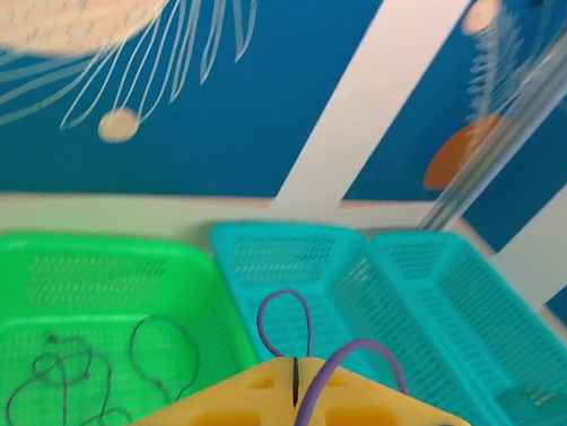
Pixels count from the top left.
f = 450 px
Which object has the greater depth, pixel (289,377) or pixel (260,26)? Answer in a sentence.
Pixel (260,26), it's more distant.

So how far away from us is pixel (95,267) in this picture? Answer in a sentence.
The depth is 0.463 meters.

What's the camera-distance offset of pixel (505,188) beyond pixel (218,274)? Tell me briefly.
Around 0.274 meters, I think.

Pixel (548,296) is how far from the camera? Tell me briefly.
Maybe 0.711 meters.

